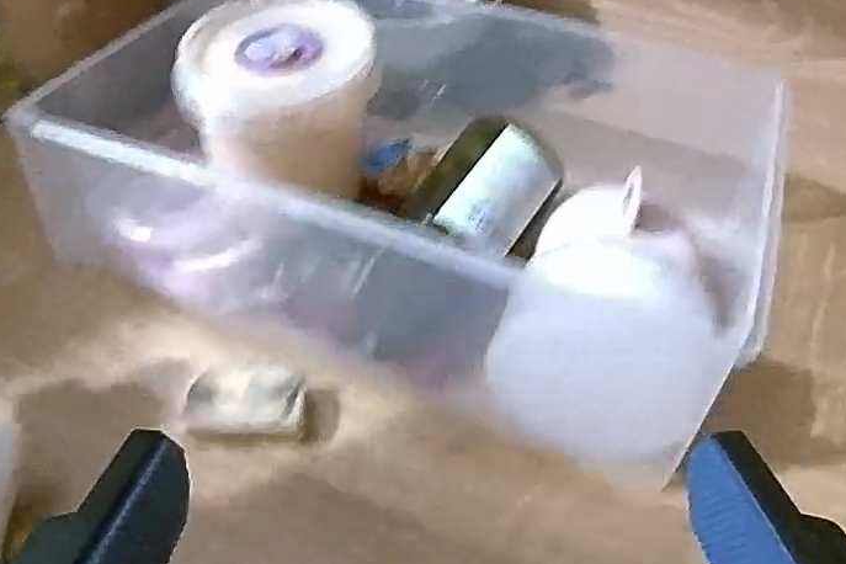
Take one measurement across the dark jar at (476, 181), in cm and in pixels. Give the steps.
True size ≈ 3.7 cm
Opposite edges: (443, 157), (532, 222)
Size in pixels = √((532 - 443)² + (222 - 157)²) = 110 px
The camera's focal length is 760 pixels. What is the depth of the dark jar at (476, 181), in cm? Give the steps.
Depth = focal length · true size / size in pixels = 760 · 3.7 / 110 = 25.6 cm
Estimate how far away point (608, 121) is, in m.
0.324
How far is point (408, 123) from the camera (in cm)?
37.5
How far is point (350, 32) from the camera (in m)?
0.245
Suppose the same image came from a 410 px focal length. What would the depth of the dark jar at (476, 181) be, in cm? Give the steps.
Depth = focal length · true size / size in pixels = 410 · 3.7 / 110 = 13.8 cm
